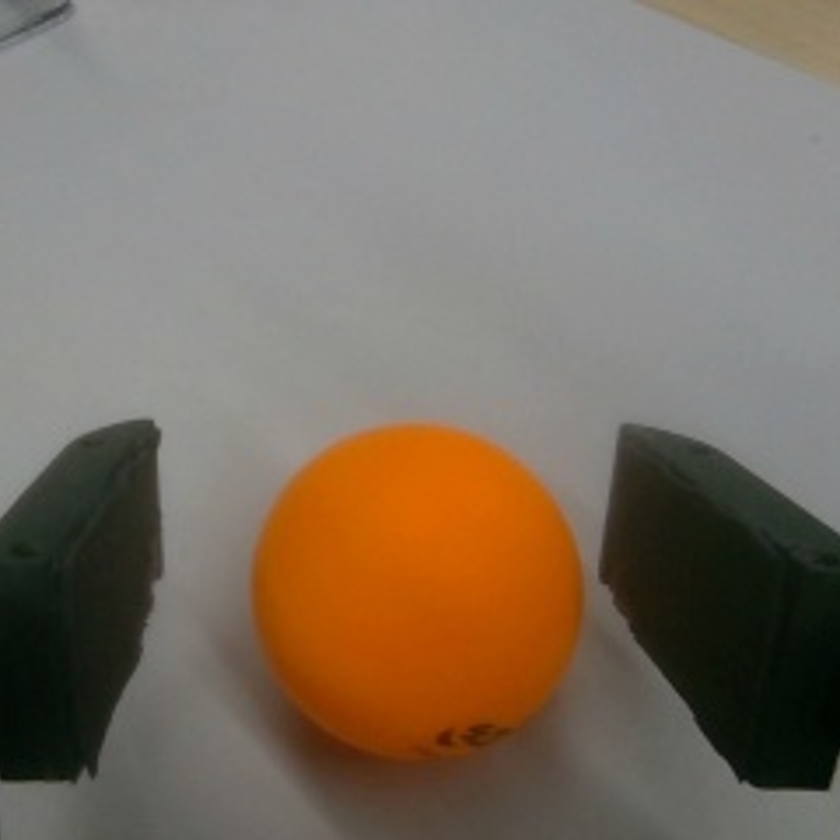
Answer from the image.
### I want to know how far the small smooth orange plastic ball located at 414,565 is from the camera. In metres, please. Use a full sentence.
Relative to the camera, the small smooth orange plastic ball located at 414,565 sits at a depth of 0.08 metres.

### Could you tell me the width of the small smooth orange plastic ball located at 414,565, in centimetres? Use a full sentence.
A gripper closing on the small smooth orange plastic ball located at 414,565 needs an opening of about 4 centimetres.

